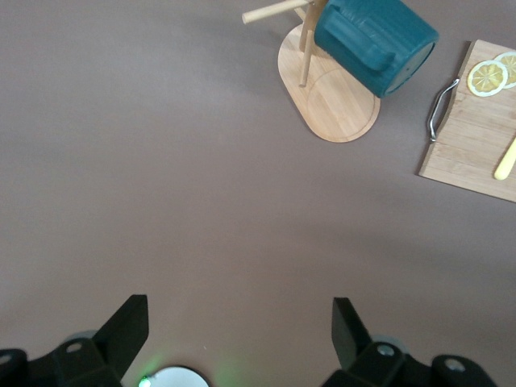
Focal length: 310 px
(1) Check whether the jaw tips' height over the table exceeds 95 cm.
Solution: No
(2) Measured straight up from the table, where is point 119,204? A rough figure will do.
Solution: 0 cm
